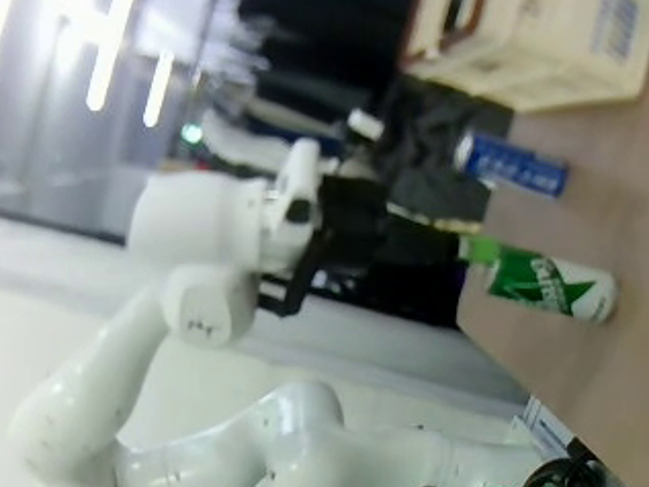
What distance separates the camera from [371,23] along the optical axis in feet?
5.090

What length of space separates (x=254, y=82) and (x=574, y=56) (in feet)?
3.316

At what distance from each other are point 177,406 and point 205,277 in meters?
0.994

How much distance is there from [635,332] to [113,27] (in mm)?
2445

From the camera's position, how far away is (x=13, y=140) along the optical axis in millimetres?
2354

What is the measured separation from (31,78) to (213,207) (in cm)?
201.6

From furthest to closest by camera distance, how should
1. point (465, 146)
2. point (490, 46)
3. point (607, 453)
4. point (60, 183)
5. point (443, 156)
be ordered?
point (60, 183), point (443, 156), point (465, 146), point (490, 46), point (607, 453)

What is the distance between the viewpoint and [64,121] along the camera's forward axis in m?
2.639

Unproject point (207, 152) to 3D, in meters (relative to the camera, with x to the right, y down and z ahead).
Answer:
(-0.255, -0.204, 1.632)

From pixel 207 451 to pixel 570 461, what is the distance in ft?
1.462

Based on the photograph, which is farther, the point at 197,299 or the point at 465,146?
the point at 465,146

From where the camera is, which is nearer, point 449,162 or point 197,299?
point 197,299

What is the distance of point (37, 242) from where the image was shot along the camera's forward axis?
166.9 centimetres

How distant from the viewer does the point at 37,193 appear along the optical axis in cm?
251.7

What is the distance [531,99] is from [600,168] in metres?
0.179

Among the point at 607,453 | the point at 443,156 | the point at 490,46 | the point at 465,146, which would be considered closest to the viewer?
the point at 607,453

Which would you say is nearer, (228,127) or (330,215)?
(330,215)

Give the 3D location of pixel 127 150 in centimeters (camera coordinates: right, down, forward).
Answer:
(-72.7, -35.8, 272.2)

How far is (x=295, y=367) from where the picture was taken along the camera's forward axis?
163.7 cm

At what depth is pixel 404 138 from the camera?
1.600m

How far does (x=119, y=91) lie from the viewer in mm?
2695

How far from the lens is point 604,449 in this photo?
0.630 meters

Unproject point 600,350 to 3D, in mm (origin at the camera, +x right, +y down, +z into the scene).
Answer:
(270, 99, 691)
